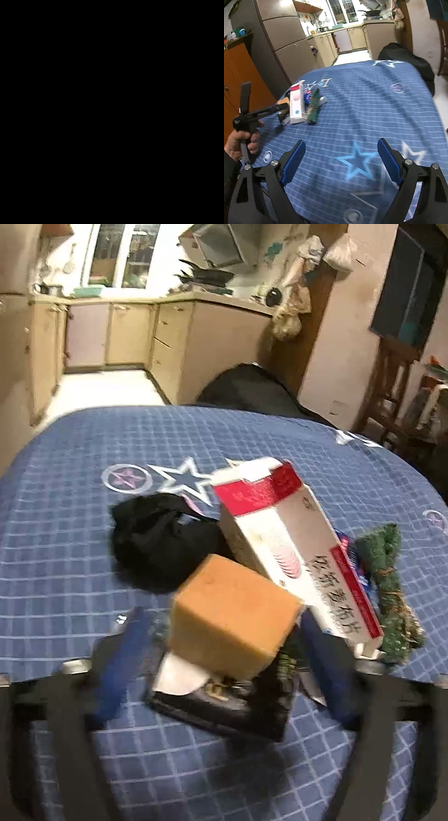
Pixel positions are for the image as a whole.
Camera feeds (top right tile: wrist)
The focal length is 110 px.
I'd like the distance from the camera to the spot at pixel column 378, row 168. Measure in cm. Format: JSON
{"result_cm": 13.9}
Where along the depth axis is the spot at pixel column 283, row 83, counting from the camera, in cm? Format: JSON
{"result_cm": 96.1}
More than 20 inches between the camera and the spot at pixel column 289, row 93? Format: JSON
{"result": false}
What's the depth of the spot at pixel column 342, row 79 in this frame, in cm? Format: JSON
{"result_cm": 37.8}
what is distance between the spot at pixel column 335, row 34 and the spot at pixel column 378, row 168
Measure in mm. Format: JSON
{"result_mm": 3337}
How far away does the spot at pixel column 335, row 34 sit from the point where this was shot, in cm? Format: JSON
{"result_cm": 249.2}
